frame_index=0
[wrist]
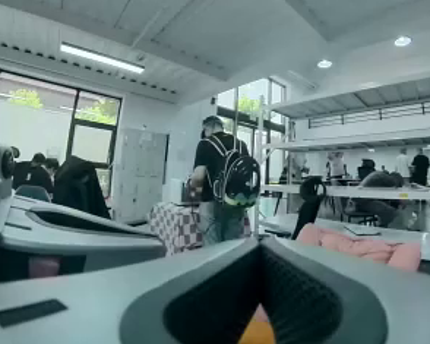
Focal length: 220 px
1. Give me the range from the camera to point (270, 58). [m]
2.74
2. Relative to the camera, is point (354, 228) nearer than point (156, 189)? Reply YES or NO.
YES
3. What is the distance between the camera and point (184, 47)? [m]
2.84
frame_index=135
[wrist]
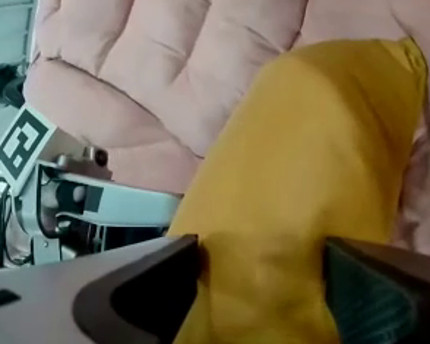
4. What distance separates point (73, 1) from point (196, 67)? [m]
0.27
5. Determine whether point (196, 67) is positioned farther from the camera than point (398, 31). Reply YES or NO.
YES
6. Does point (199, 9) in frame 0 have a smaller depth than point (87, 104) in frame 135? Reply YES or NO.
NO
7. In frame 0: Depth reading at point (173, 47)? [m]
2.87
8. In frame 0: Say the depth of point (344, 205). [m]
2.32
